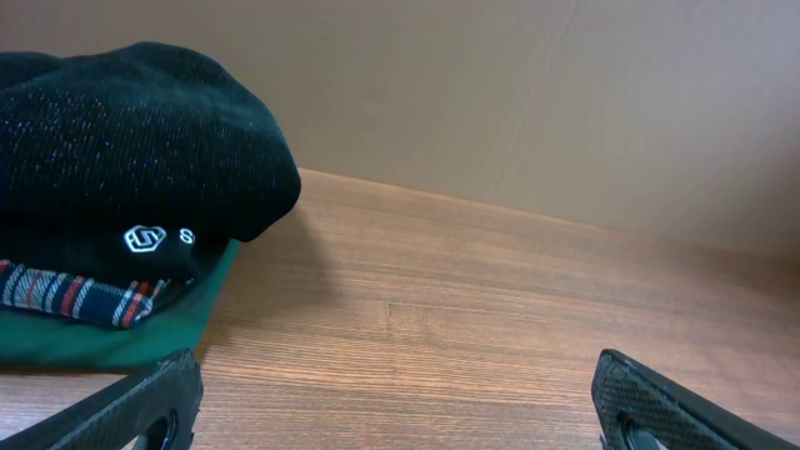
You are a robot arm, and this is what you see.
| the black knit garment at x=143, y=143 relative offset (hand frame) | Left 16 cm; up 1 cm; forward 17 cm. |
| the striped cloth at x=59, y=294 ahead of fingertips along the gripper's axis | 13 cm. |
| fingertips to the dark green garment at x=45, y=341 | 26 cm. |
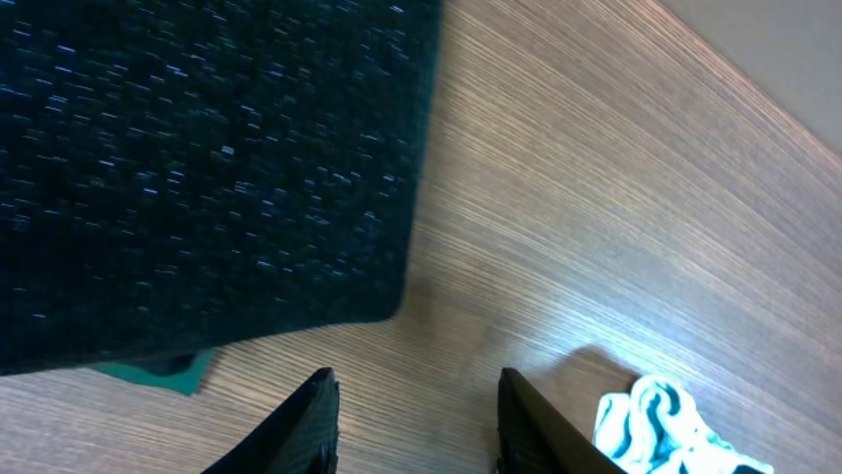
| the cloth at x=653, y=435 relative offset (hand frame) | Right 18 cm; down 20 cm; forward 15 cm. |
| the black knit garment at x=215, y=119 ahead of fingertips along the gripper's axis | 4 cm. |
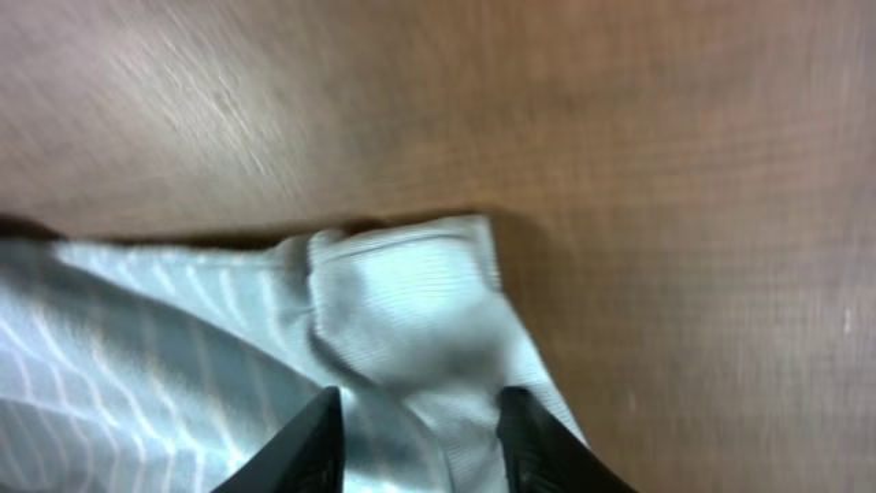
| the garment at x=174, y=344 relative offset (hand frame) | Left 6 cm; up 1 cm; forward 1 cm. |
